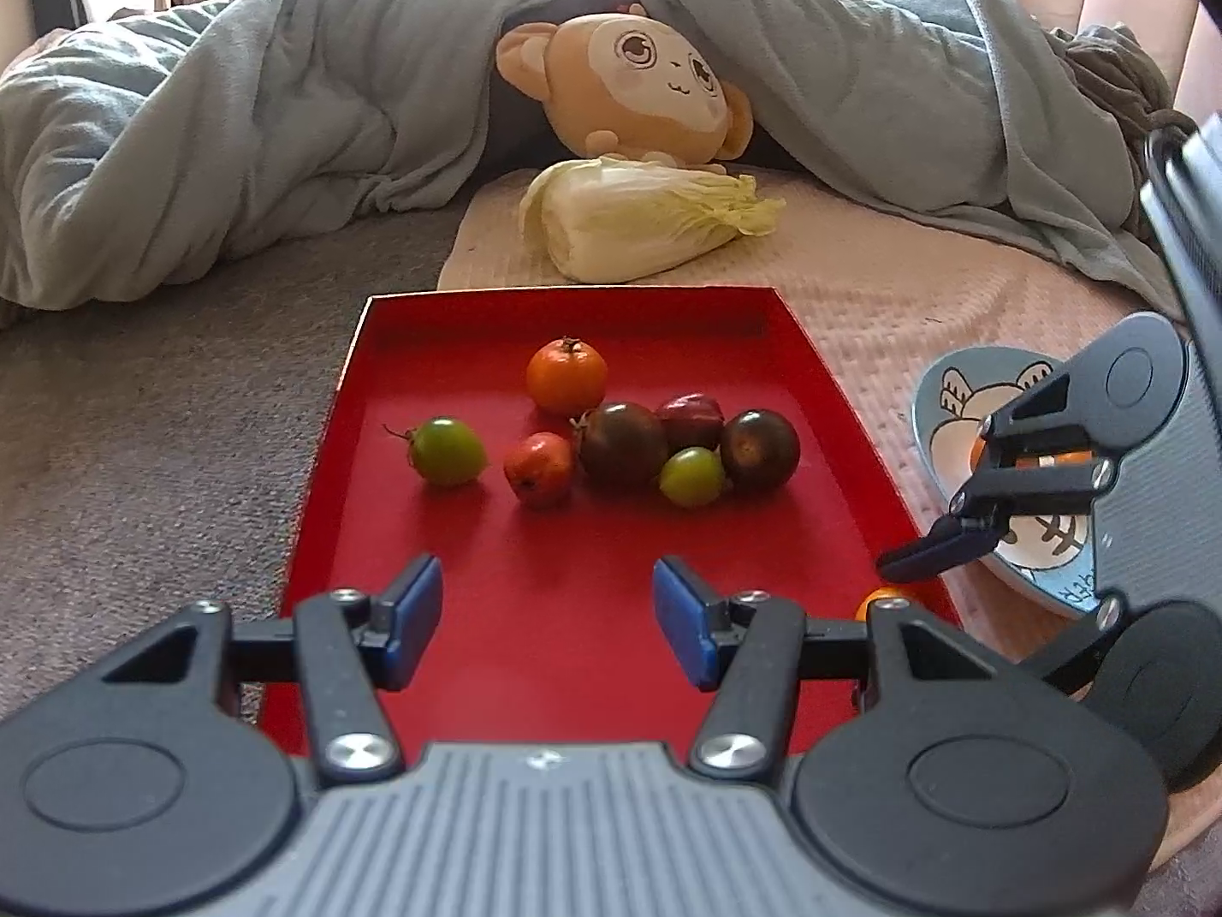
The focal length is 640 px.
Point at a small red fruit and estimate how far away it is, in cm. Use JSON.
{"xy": [539, 468], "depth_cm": 26.1}
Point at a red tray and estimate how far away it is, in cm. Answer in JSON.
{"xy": [548, 646], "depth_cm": 22.5}
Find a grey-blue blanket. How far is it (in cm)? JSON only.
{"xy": [169, 144], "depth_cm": 37.9}
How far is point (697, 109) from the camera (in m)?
0.473
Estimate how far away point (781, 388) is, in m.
0.333
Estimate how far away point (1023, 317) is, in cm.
37.9
